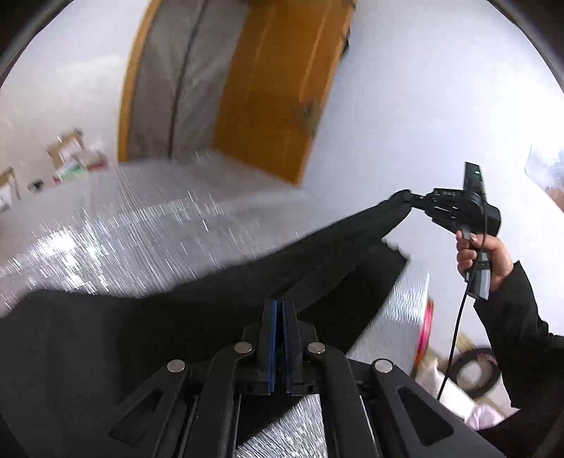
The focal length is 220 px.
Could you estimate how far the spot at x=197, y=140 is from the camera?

Along the camera's viewing axis, the spot at x=197, y=140 is 156.1 cm out.

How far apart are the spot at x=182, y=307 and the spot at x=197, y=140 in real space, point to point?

The spot at x=197, y=140 lies at a distance from the spot at x=182, y=307 of about 176.8 cm.

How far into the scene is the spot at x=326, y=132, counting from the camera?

Relative to the camera, the spot at x=326, y=132 sits at a depth of 105.1 cm.

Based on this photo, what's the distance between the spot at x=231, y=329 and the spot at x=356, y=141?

Measured in 3D, the distance from the spot at x=231, y=329 to the spot at x=356, y=141 is 108.1 cm.

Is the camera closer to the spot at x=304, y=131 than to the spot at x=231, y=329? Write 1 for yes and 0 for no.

0

